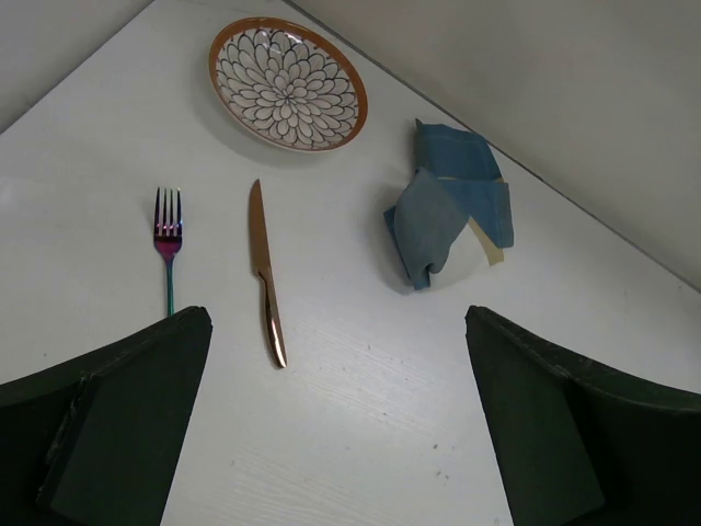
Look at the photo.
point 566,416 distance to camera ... 8.1 centimetres.
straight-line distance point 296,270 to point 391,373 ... 15.6 centimetres.
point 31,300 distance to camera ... 36.2 centimetres.
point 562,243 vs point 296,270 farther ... Point 562,243.
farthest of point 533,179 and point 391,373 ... Point 533,179.
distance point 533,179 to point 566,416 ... 72.0 centimetres.
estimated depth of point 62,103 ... 43.4 centimetres.
